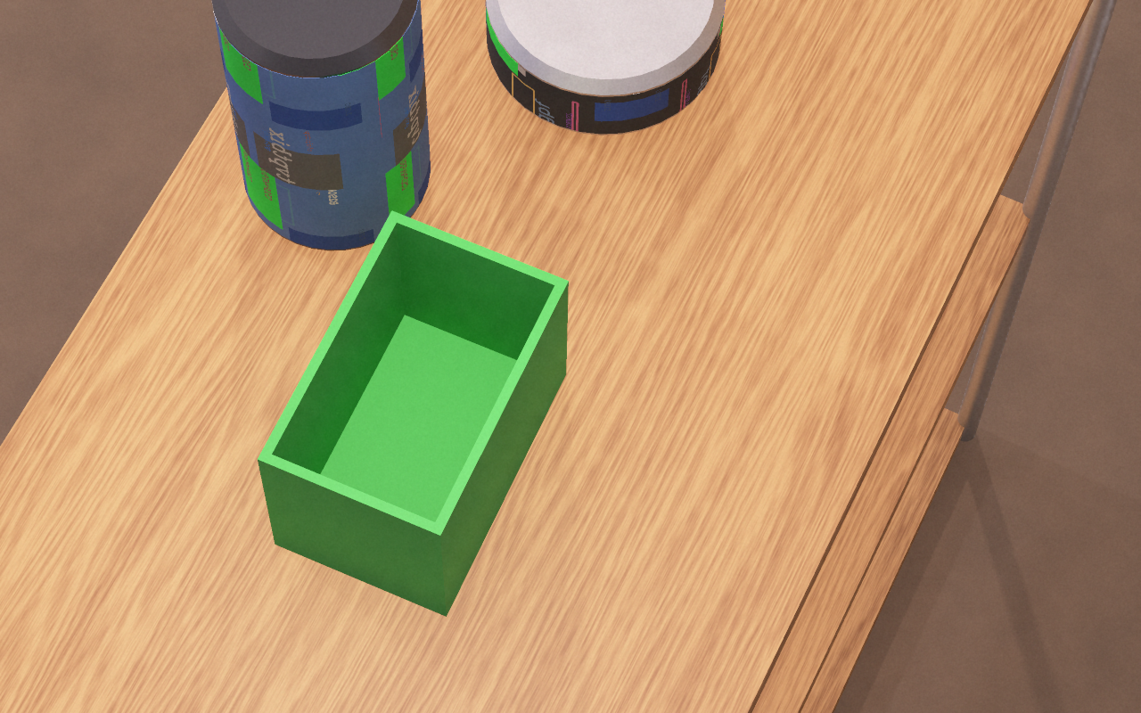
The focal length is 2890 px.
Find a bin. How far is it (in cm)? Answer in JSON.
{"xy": [416, 412], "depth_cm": 98.0}
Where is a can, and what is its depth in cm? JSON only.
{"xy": [327, 113], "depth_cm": 92.4}
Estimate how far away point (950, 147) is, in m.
1.032
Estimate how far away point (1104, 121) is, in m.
1.559
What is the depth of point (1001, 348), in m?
1.382
